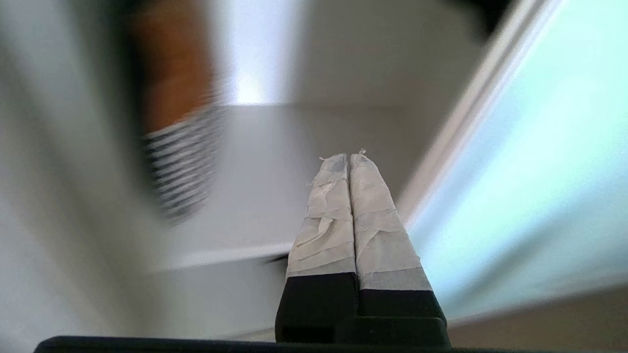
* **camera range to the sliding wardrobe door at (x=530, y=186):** 579 millimeters
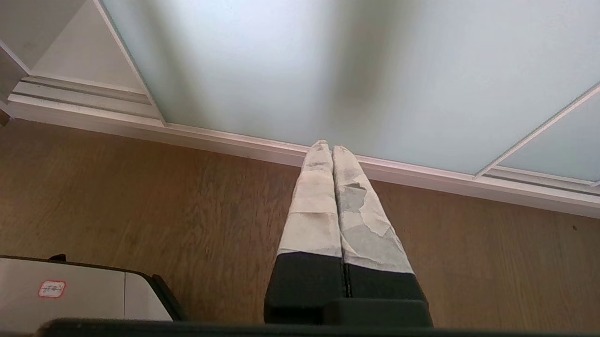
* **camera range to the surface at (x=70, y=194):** 755 millimeters
